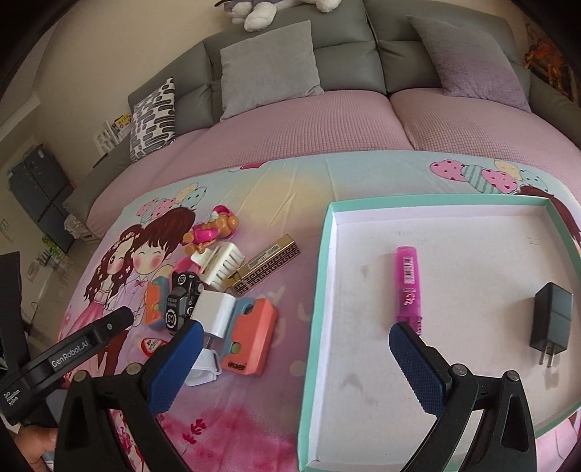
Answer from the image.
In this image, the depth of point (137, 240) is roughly 35.6 centimeters.
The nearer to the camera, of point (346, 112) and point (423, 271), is point (423, 271).
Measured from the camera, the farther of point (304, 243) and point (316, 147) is point (316, 147).
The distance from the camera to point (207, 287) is 22.5 centimeters.
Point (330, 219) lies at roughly 21.3 centimeters from the camera.
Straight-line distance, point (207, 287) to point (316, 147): 32.5 centimeters.
